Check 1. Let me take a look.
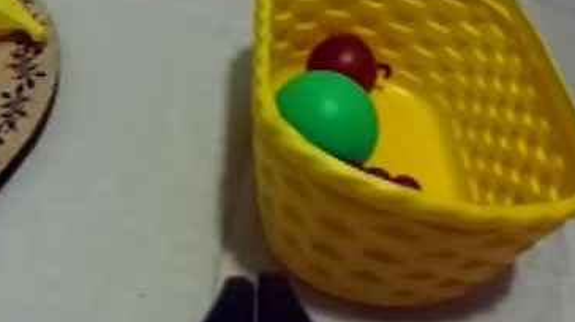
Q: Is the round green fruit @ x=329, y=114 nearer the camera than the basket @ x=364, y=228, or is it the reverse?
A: the basket
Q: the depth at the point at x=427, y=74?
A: 42.7 centimeters
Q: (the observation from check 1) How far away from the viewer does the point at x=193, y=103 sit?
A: 38.3 centimeters
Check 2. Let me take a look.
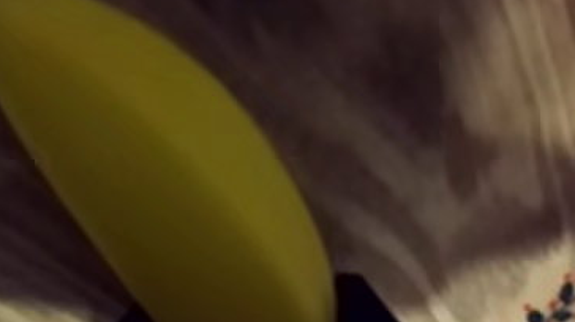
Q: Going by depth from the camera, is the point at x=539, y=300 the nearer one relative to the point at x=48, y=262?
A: no
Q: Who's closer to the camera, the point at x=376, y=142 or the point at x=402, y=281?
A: the point at x=376, y=142
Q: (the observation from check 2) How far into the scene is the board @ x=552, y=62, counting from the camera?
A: 11.1 centimeters
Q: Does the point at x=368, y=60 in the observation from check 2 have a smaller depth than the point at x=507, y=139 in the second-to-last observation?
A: yes
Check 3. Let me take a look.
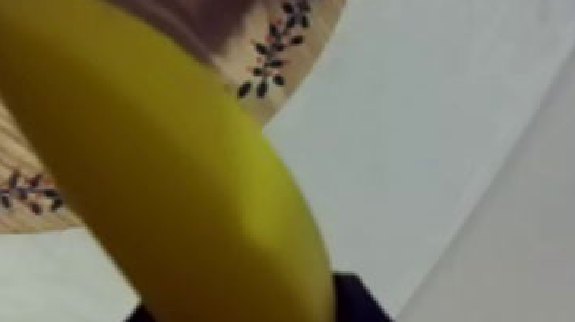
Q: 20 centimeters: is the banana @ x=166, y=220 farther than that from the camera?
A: no
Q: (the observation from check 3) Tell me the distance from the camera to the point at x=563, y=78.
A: 42.9 centimeters
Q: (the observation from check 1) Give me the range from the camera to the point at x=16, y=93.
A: 33.5 centimeters
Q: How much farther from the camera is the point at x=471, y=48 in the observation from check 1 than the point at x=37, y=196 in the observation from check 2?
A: 29.5 centimeters
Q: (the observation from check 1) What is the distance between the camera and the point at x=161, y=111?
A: 37.3 centimeters
